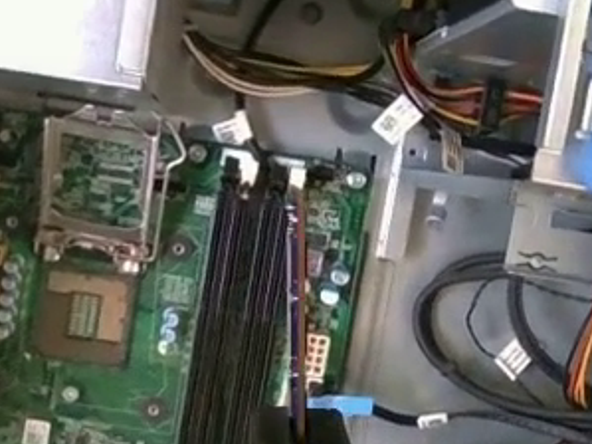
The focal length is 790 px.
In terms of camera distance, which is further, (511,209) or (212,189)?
(511,209)

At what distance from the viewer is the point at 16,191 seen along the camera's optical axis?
0.339 m

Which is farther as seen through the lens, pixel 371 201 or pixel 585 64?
pixel 371 201

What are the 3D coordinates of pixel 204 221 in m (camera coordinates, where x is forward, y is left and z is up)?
(0.350, 0.041, 0.000)

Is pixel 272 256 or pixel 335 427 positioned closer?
pixel 335 427

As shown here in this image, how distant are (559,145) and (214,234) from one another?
17.4 centimetres

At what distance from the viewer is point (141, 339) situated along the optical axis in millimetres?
352

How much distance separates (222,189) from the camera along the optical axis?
339mm

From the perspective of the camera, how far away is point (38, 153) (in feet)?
1.112

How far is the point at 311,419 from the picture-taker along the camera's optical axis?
0.539 feet

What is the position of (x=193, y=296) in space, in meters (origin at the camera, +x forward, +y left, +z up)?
(0.353, 0.047, -0.034)

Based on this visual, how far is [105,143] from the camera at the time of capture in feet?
1.121

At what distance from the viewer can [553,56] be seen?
208mm

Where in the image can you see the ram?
[296,332]

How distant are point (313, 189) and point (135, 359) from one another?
0.112 metres

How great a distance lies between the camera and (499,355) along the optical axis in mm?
376

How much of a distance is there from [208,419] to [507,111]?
18.8cm

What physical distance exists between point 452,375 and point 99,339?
163 mm
